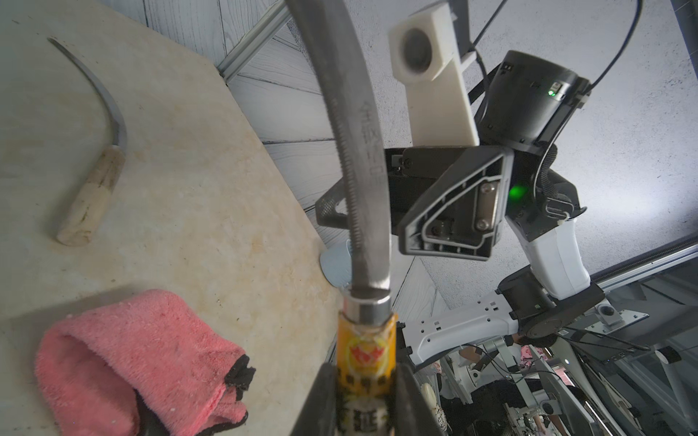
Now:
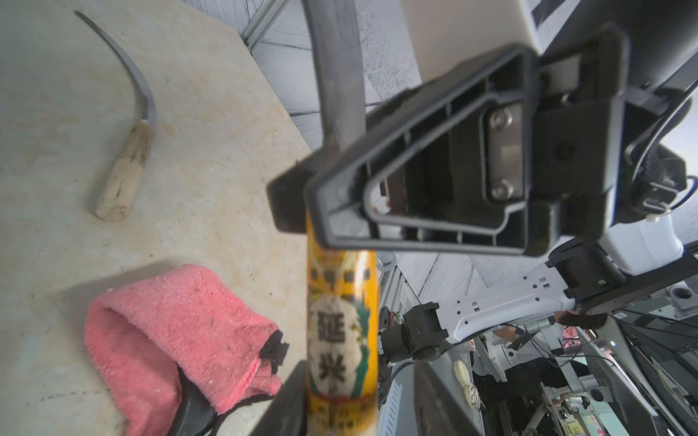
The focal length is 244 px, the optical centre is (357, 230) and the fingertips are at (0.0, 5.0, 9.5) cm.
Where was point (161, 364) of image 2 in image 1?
[119, 393]
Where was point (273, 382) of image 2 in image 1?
[237, 409]
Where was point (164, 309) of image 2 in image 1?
[127, 335]
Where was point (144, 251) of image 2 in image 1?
[106, 276]
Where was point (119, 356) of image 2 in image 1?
[73, 386]
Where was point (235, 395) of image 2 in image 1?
[197, 422]
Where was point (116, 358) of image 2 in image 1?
[70, 389]
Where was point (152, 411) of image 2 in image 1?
out of view
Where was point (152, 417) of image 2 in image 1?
out of view
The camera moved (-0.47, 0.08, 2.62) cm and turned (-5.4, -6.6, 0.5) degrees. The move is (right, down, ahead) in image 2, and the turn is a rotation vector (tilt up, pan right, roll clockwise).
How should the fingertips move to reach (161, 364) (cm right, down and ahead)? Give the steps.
Match in image 1: (119, 393)
Lens distortion: small, but non-square pixels can throw off triangulation
Depth ≈ 19.5 cm
Right of the camera ≈ -15.7 cm
Down from the camera ≈ 10.0 cm
From the fingertips = (right, down, depth) - fingertips = (-15.7, 10.0, 19.5) - (0.0, 5.0, 9.5) = (-15.7, 5.0, 10.0) cm
Between the fingers? no
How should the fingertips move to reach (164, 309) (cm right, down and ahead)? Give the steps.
Match in image 1: (127, 335)
Lens distortion: small
Corrected for the turn = (127, 335) rotated by (5.4, 6.6, -0.5) degrees = (182, 302)
Shift in x = 182 - 164 = 18 px
Pixels from centre = 182 - 357 = -175 px
Depth = (focal length × move right - pixels from centre × move ahead) / shift = (244 × (-0.47) - (-175) × 2.62) / 18 = (-114.68 - (-458.5)) / 18 = 343.82 / 18 = 19.1 cm
Right of the camera ≈ -15.2 cm
Down from the camera ≈ 5.8 cm
From the fingertips = (right, down, depth) - fingertips = (-15.2, 5.8, 19.1) - (0.0, 5.0, 9.5) = (-15.2, 0.8, 9.6) cm
Between the fingers? no
